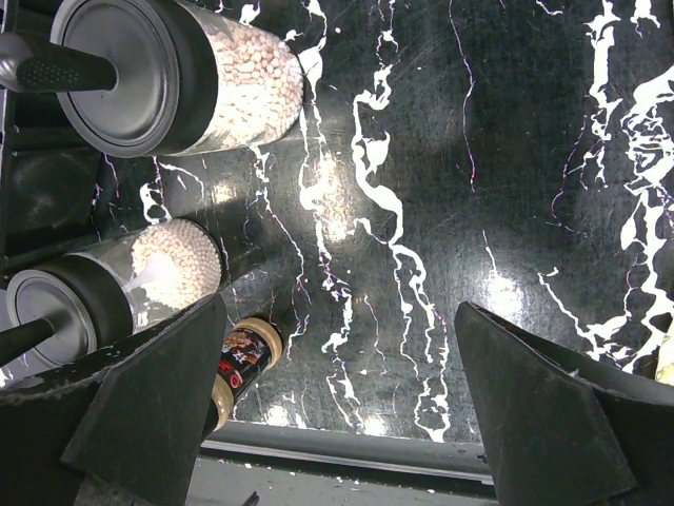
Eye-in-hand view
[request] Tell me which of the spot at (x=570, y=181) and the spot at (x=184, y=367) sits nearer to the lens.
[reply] the spot at (x=184, y=367)
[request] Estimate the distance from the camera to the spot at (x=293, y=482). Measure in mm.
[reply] 344 millimeters
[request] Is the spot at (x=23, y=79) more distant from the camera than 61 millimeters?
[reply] yep
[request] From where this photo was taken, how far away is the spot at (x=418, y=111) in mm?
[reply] 224 millimeters
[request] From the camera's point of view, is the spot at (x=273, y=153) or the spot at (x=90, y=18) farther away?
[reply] the spot at (x=273, y=153)
